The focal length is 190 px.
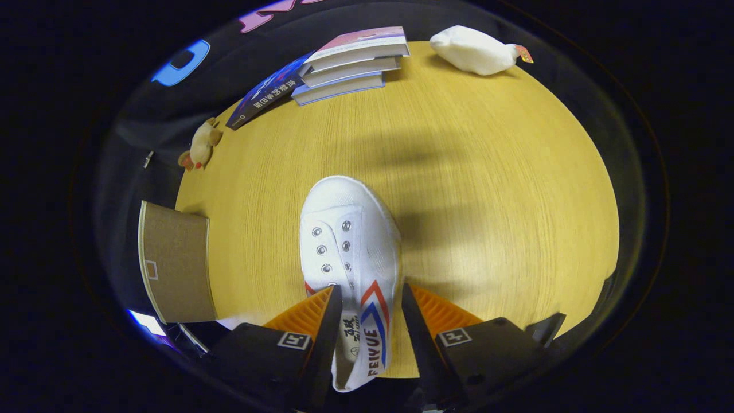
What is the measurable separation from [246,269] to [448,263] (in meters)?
0.287

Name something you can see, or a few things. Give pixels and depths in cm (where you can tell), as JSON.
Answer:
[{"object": "white canvas shoe", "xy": [350, 241], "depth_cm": 14.4}, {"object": "black cloth wall", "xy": [143, 114]}, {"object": "small tan plush toy", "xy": [200, 145]}, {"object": "yellow wooden table", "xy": [487, 189], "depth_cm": 16.5}, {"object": "white plush toy", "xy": [476, 50]}, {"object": "brown cardboard box", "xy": [174, 261]}]

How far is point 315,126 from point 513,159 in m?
0.276

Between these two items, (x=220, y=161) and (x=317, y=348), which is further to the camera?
(x=220, y=161)

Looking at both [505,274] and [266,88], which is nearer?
[505,274]

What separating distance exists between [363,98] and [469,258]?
0.288 metres

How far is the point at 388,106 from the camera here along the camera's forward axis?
22.3cm

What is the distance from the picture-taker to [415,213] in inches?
7.23

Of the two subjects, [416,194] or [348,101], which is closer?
[416,194]

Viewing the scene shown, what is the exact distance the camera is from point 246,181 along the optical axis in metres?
0.281

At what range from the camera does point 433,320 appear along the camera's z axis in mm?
86

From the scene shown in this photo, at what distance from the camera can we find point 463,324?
0.077 meters

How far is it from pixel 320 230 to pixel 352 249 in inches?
1.38

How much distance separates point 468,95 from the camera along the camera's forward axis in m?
0.192

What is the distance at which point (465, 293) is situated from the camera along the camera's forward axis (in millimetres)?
157

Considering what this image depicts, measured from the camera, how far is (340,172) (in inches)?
8.65

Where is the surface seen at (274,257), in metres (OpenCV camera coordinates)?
(-0.134, 0.068, 0.227)

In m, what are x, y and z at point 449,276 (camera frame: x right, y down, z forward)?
(0.075, 0.071, 0.164)
